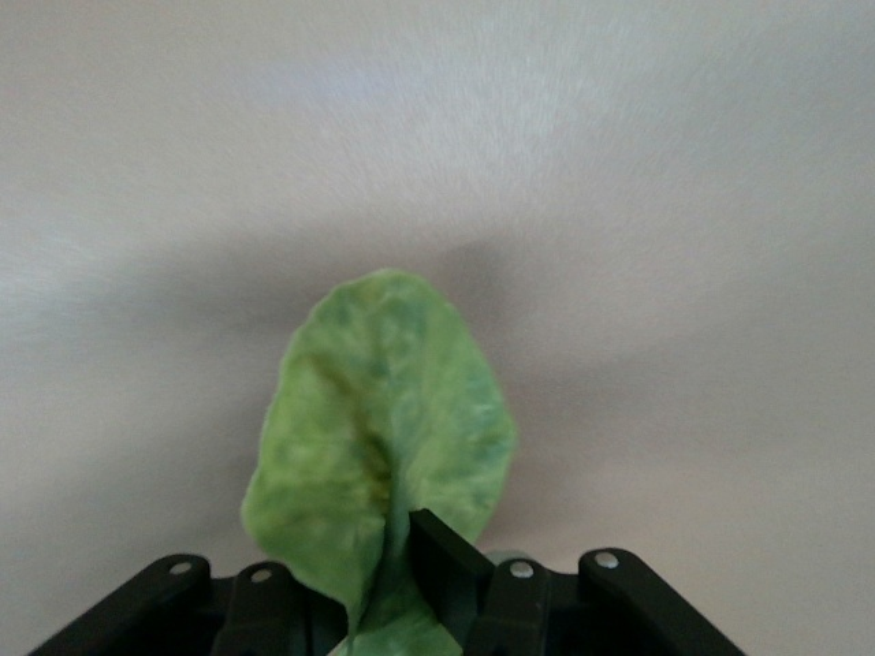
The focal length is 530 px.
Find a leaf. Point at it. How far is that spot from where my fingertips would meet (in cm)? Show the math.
Where the fingertips would meet: at (405, 522), depth ≈ 16.4 cm
Leaf: at (390, 424), depth ≈ 14.0 cm
Ahead = object depth − fingertip depth = 14.0 − 16.4 = -2.4 cm
Right of the fingertips ≈ -0.2 cm
Down from the fingertips ≈ -3.5 cm
Total distance = √(ahead² + right² + down²) = √((-2.4)² + (-0.2)² + (-3.5)²) = 4.2 cm
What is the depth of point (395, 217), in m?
0.17
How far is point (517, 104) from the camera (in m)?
0.16
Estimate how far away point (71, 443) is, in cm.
18.1
